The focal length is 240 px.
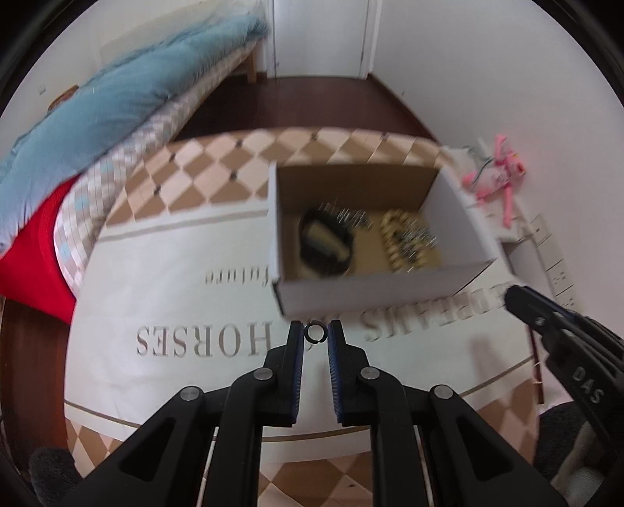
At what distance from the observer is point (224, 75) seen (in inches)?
30.49

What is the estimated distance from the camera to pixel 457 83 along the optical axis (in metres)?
0.725

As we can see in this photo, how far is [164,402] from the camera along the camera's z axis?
15.9cm

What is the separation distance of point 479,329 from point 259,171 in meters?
0.331

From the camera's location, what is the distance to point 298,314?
0.204m

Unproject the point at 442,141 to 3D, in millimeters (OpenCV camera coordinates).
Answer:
(681, -654, 1010)

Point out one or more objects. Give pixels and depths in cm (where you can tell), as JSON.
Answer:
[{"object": "dark ring", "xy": [315, 332]}, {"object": "cardboard box", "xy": [374, 298], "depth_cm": 19.0}]

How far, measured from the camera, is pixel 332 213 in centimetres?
24.4

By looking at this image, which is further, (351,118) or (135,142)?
(351,118)

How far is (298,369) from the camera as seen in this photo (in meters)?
0.084

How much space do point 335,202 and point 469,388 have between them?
0.240 m

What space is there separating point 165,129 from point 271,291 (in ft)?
1.709

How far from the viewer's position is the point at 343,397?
0.067 meters

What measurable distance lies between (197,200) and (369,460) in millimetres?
339

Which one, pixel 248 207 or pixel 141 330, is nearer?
pixel 141 330

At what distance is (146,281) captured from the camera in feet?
0.709

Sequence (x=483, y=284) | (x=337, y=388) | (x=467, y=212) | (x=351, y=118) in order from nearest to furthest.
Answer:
1. (x=337, y=388)
2. (x=467, y=212)
3. (x=483, y=284)
4. (x=351, y=118)

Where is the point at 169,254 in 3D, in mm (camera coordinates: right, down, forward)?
(-163, -12, 234)
